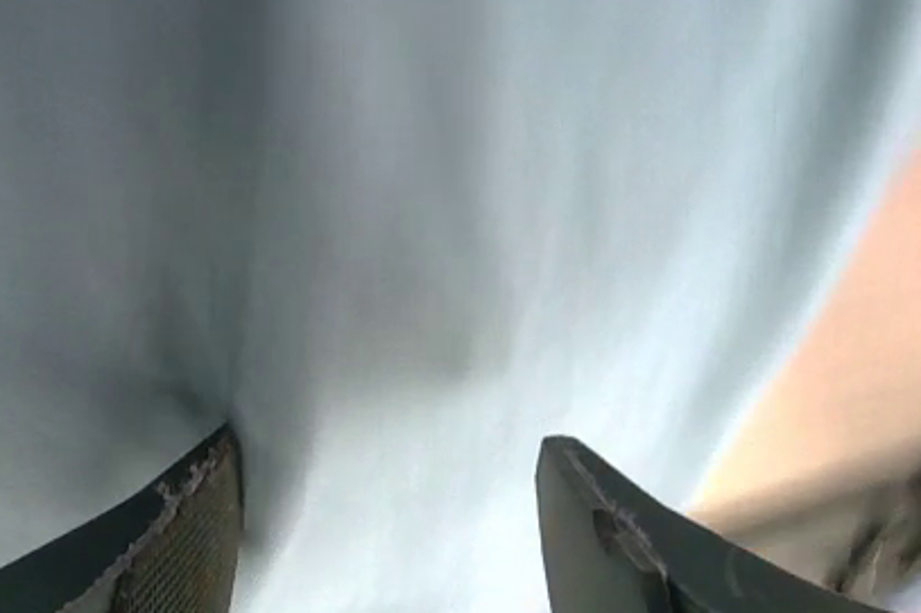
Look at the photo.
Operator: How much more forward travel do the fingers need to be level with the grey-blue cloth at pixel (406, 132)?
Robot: roughly 29 millimetres
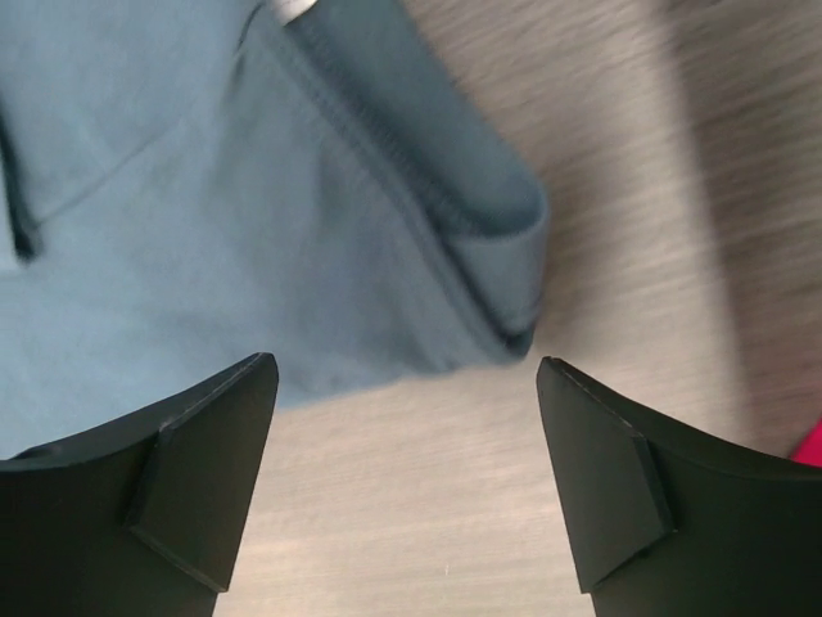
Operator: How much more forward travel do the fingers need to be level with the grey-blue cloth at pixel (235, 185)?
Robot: roughly 47 millimetres
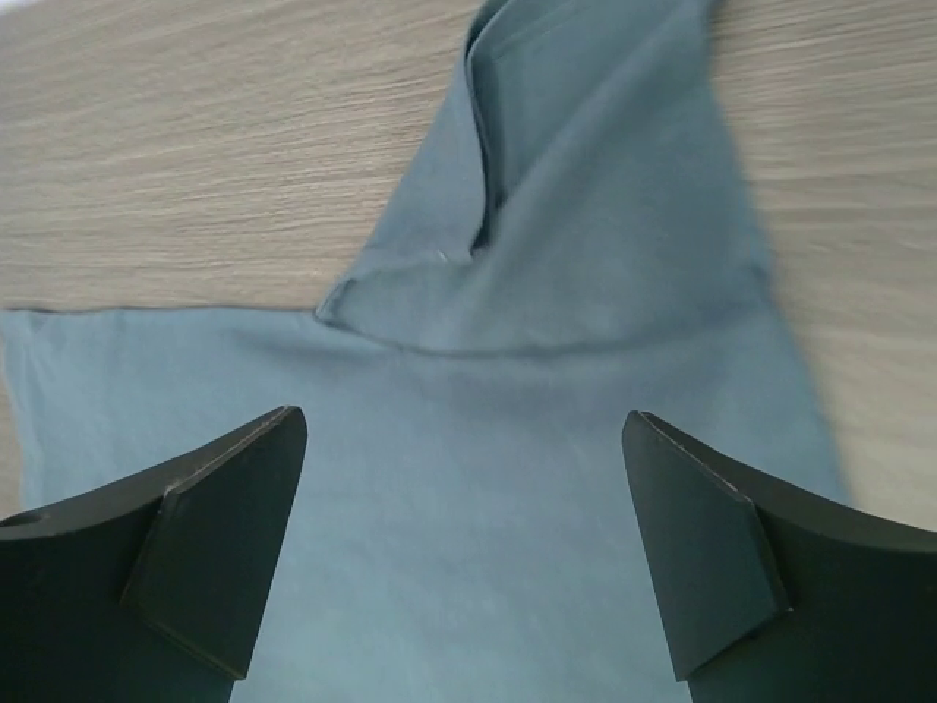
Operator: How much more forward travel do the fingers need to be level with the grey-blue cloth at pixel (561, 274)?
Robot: roughly 101 millimetres
